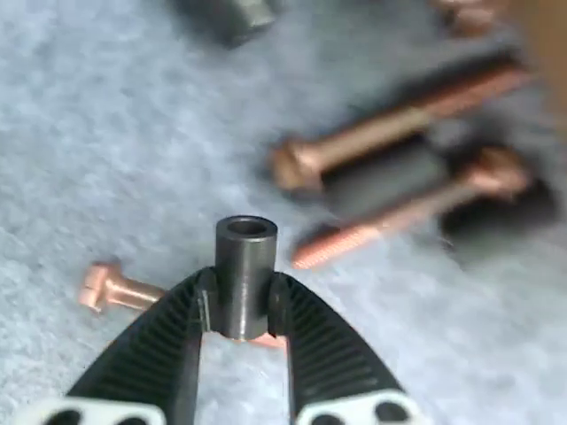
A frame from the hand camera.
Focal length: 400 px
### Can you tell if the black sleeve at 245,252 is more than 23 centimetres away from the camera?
no

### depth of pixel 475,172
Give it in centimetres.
~13.0 centimetres

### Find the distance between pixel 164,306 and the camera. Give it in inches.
~4.2 inches

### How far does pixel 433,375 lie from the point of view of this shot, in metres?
~0.173 metres

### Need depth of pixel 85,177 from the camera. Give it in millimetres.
~139 millimetres

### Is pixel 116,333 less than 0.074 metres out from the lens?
no

